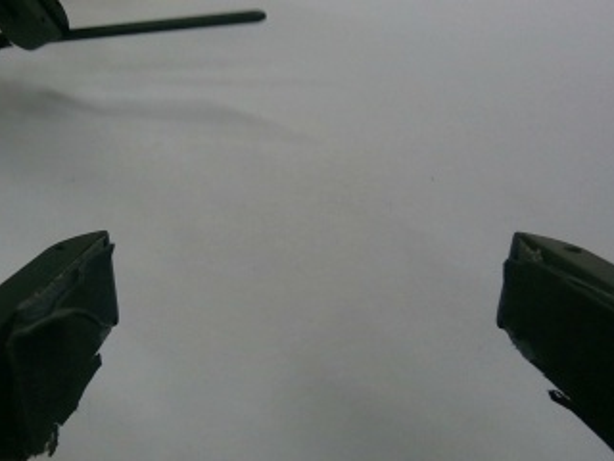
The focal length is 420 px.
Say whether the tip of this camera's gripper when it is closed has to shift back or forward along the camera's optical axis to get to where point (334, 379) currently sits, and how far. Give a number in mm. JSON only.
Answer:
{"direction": "forward", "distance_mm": 41}

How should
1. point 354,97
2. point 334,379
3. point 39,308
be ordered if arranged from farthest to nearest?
point 354,97 > point 334,379 > point 39,308

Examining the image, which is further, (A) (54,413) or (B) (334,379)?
(B) (334,379)

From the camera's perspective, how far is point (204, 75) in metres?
0.248

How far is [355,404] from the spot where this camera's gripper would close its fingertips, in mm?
69

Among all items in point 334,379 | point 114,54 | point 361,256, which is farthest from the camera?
point 114,54

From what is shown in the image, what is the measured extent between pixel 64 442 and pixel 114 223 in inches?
3.65

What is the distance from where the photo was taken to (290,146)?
0.711ft

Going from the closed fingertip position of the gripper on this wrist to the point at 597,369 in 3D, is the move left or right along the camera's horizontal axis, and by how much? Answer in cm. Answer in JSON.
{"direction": "right", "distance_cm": 4.9}

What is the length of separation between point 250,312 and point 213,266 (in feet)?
0.088

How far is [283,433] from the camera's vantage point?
14.3 cm

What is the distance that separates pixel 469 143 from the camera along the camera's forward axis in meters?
0.220

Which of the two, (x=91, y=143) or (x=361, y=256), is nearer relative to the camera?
(x=361, y=256)

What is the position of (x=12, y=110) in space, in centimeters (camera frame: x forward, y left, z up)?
(23.0, 17.5, 7.1)

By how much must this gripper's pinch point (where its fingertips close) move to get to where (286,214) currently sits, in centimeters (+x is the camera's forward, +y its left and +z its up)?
(8.0, 0.7, 1.4)

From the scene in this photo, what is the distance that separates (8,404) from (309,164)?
0.170 m

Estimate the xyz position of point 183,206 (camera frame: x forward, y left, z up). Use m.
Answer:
(0.194, 0.059, 0.012)

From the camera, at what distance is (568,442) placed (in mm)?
147

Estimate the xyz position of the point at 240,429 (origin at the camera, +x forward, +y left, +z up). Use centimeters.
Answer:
(14.3, 2.3, -6.9)

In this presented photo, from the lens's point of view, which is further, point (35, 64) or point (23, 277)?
point (35, 64)

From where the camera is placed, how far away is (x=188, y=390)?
149mm

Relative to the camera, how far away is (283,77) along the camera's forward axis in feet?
0.814

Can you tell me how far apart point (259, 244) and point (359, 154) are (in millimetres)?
72

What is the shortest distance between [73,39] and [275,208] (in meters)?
0.141

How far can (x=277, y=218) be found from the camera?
0.192 m

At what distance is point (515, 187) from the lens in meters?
0.205

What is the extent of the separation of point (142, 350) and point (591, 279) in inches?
5.64
